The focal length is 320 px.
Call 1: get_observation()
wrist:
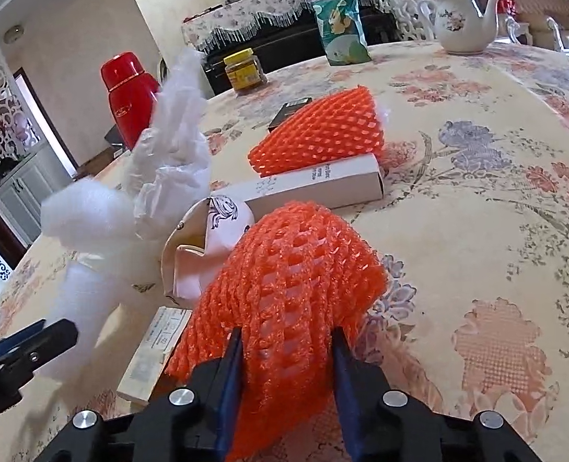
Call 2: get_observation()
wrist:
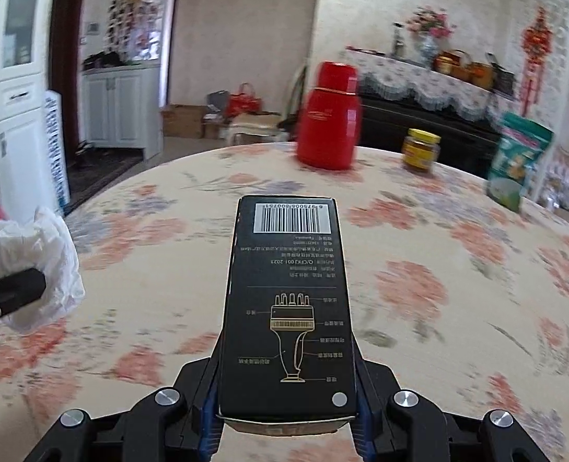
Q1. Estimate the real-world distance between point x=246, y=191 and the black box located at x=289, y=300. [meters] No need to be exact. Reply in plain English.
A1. 0.44 m

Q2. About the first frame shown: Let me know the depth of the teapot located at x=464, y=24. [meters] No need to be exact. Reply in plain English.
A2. It's 0.48 m away.

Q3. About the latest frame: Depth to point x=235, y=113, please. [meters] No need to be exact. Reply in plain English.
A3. About 3.75 m.

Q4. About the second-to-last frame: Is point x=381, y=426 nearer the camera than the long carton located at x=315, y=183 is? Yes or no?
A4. Yes.

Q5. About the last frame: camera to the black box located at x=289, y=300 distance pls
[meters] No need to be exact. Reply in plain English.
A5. About 0.10 m from the camera.

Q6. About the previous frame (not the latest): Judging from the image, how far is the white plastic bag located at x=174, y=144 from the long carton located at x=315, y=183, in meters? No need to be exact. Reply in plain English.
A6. 0.11 m

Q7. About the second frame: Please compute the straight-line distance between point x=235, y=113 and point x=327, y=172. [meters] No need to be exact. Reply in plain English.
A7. Around 3.43 m, point to point.

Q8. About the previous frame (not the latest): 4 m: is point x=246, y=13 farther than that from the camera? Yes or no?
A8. No.

